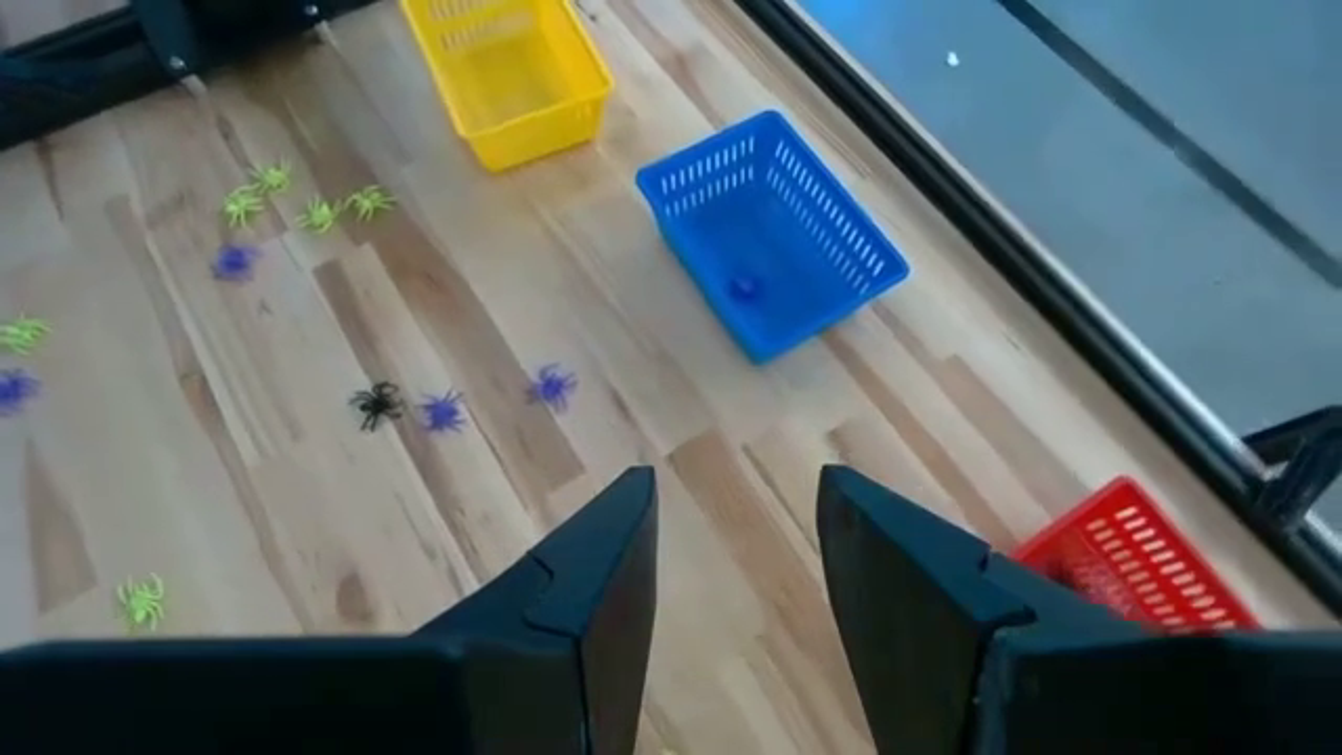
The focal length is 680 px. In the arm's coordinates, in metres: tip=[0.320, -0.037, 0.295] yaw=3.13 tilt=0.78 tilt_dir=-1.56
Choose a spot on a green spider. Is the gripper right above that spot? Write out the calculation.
Green spider: pixel (137, 594)
Going straight down, the gripper lands at: (711, 629)
Gap right in the picture: about -0.332 m
Gap up in the picture: about 0.014 m
Picture right, in the arm's axes = (cos(yaw), sin(yaw)) = (cos(3.13), sin(3.13)) = (-1.000, 0.012)
Picture up, in the arm's axes = (-sin(yaw), cos(yaw)) = (-0.012, -1.000)
Move = gap right * picture right + gap up * picture up = -0.332 * (-1.000, 0.012) + 0.014 * (-0.012, -1.000) = (0.332, -0.018) m
New position = tip + move = (0.320, -0.037) + (0.332, -0.018) = (0.652, -0.055) m
Length of the move = sqrt(0.332^2 + (-0.018)^2) = 0.332 m
Lined up (within 0.02 m)? 0.332 >= 0.02, so no
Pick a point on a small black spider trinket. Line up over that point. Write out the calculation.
Small black spider trinket: pixel (380, 401)
Going straight down, the gripper lands at: (711, 629)
Gap right in the picture: about -0.214 m
Gap up in the picture: about 0.137 m
Picture right, in the arm's axes = (cos(yaw), sin(yaw)) = (cos(3.13), sin(3.13)) = (-1.000, 0.012)
Picture up, in the arm's axes = (-sin(yaw), cos(yaw)) = (-0.012, -1.000)
Move = gap right * picture right + gap up * picture up = -0.214 * (-1.000, 0.012) + 0.137 * (-0.012, -1.000) = (0.212, -0.140) m
New position = tip + move = (0.320, -0.037) + (0.212, -0.140) = (0.532, -0.177) m
Length of the move = sqrt(0.212^2 + (-0.140)^2) = 0.254 m
Already lined up (within 0.02 m)? 0.254 >= 0.02, so no
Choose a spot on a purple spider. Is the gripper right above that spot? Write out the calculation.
Purple spider: pixel (556, 384)
Going straight down, the gripper lands at: (711, 629)
Gap right in the picture: about -0.101 m
Gap up in the picture: about 0.151 m
Picture right, in the arm's axes = (cos(yaw), sin(yaw)) = (cos(3.13), sin(3.13)) = (-1.000, 0.012)
Picture up, in the arm's axes = (-sin(yaw), cos(yaw)) = (-0.012, -1.000)
Move = gap right * picture right + gap up * picture up = -0.101 * (-1.000, 0.012) + 0.151 * (-0.012, -1.000) = (0.099, -0.152) m
New position = tip + move = (0.320, -0.037) + (0.099, -0.152) = (0.419, -0.189) m
Length of the move = sqrt(0.099^2 + (-0.152)^2) = 0.181 m
Lined up (within 0.02 m)? 0.181 >= 0.02, so no
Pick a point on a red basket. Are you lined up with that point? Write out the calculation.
Red basket: pixel (1112, 548)
Going straight down, the gripper lands at: (711, 629)
Gap right in the picture: about 0.238 m
Gap up in the picture: about 0.046 m
Picture right, in the arm's axes = (cos(yaw), sin(yaw)) = (cos(3.13), sin(3.13)) = (-1.000, 0.012)
Picture up, in the arm's axes = (-sin(yaw), cos(yaw)) = (-0.012, -1.000)
Move = gap right * picture right + gap up * picture up = 0.238 * (-1.000, 0.012) + 0.046 * (-0.012, -1.000) = (-0.239, -0.043) m
New position = tip + move = (0.320, -0.037) + (-0.239, -0.043) = (0.081, -0.080) m
Length of the move = sqrt((-0.239)^2 + (-0.043)^2) = 0.243 m
Lined up (within 0.02 m)? 0.243 >= 0.02, so no
